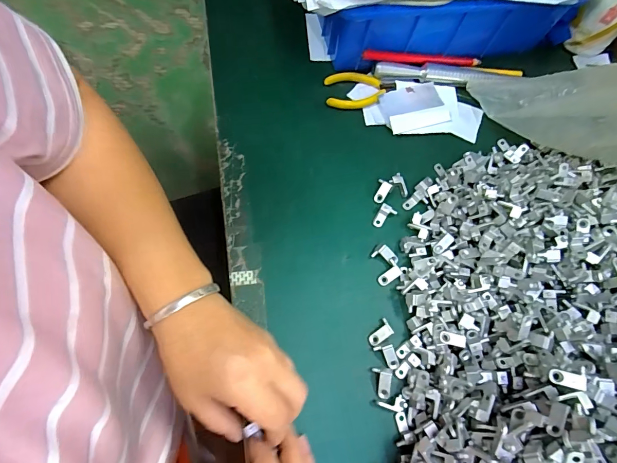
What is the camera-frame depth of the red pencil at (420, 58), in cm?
41.7
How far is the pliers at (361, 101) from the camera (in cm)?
40.6
